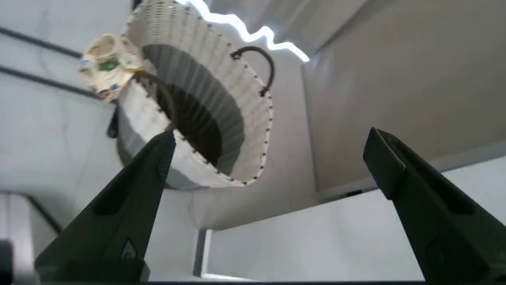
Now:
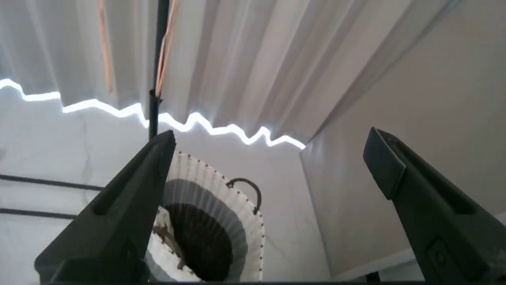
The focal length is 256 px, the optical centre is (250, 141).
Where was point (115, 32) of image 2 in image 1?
out of view
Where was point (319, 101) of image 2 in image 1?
[341, 0]
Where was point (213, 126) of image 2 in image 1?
[211, 10]
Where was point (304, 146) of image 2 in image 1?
[308, 59]
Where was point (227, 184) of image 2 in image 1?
[232, 55]
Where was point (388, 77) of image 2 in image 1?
out of view
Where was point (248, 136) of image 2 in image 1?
[249, 32]
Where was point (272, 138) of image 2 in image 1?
[275, 41]
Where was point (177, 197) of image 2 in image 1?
[163, 72]
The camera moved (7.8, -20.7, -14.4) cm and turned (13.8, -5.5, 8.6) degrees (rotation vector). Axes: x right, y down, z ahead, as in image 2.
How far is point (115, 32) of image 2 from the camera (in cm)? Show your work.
Same point in image 1: out of view, so can't triangulate
Depth ≈ 107.9 cm
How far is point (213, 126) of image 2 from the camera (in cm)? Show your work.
Same point in image 1: (211, 10)
Lens distortion: small
Corrected for the turn = (211, 10) rotated by (-13.8, 5.5, -8.6) degrees = (225, 86)
Shift in y = 86 - 126 = -40 px
Pixels from centre = 86 - 141 = -55 px
Depth = (focal length × move down - pixels from centre × move ahead) / shift = (256 × (-20.7) - (-55) × (-14.4)) / (-40) = (-5299.2 - 792) / (-40) = -6091.2 / (-40) = 152.3 cm
